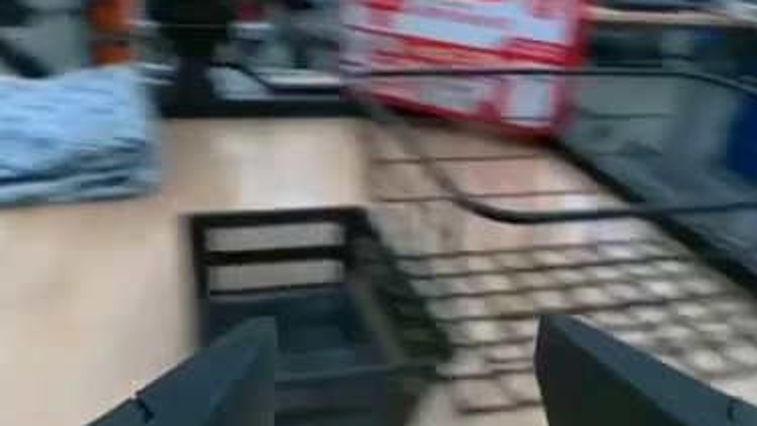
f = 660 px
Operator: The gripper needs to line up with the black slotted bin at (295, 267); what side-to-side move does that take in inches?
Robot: Left by 1.6 inches
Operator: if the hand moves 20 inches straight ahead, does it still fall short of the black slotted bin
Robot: No
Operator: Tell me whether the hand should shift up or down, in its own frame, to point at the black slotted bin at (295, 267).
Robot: Down
